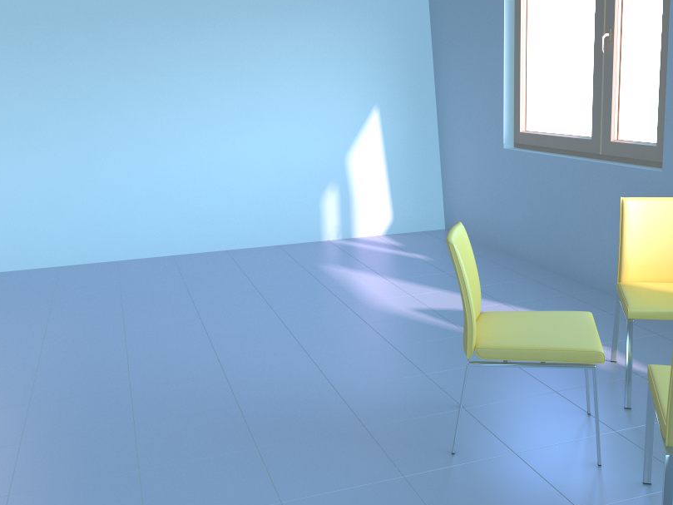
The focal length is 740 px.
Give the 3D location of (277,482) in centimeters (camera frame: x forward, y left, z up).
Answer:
(230, 18, -71)

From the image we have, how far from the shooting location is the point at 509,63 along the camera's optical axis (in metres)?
4.76

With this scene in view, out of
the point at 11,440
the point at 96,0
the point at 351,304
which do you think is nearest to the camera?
the point at 11,440

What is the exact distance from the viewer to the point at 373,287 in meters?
4.35

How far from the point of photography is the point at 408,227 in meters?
5.81

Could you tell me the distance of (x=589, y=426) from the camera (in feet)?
8.40

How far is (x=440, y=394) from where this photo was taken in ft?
9.39

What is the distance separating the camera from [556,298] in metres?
3.99

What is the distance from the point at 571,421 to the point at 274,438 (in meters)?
1.04

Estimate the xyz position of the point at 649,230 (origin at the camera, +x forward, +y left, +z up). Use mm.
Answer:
(2905, -1235, 89)

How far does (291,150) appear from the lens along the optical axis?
18.0 feet

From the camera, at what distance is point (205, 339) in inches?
141

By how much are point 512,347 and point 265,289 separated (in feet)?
7.66

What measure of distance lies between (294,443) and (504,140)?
118 inches

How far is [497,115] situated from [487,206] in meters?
0.66

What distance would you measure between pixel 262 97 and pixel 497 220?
1.91 metres

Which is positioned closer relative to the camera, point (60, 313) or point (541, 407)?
point (541, 407)

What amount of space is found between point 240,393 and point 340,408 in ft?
1.42

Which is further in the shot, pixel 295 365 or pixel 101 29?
pixel 101 29

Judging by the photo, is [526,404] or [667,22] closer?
[526,404]

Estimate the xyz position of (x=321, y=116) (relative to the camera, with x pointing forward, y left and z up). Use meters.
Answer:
(5.52, 0.11, 1.03)

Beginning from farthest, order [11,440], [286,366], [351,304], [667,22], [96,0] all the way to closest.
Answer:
[96,0], [351,304], [667,22], [286,366], [11,440]

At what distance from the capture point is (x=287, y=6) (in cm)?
538
